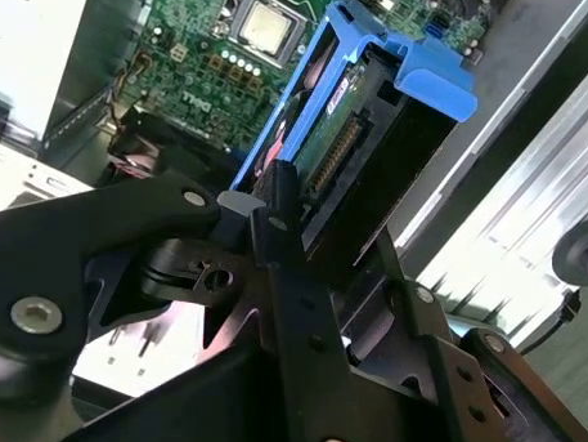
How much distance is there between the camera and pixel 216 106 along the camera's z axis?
0.449 metres

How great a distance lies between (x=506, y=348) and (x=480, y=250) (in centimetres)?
44.6

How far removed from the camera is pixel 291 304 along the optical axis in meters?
0.090

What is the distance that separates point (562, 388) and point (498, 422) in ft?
6.734

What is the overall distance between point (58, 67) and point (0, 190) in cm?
8.9

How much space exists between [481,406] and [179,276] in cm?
6.3

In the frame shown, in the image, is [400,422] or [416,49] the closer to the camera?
[400,422]

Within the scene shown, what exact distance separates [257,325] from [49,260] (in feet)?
0.119

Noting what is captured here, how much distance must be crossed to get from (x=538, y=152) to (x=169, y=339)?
44.9cm

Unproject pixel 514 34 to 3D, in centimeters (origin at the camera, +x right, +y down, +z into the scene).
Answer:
(15.9, -13.5, 37.7)

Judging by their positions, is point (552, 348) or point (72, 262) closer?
point (72, 262)

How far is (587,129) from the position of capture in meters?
0.478

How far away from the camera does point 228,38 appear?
42.0 centimetres

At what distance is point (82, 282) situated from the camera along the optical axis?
76 mm

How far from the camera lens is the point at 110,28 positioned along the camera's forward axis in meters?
0.354

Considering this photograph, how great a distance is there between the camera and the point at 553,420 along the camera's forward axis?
0.099 meters

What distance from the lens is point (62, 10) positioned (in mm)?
282

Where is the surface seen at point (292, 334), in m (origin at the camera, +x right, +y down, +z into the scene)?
(0.000, 0.019, 0.083)

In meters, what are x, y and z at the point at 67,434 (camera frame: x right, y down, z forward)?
(-0.030, 0.029, 0.066)

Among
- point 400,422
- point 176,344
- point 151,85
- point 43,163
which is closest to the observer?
point 400,422

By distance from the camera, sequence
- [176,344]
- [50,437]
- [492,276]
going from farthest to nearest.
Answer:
[176,344]
[492,276]
[50,437]

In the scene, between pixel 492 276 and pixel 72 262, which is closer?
pixel 72 262

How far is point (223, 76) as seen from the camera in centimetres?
43.8
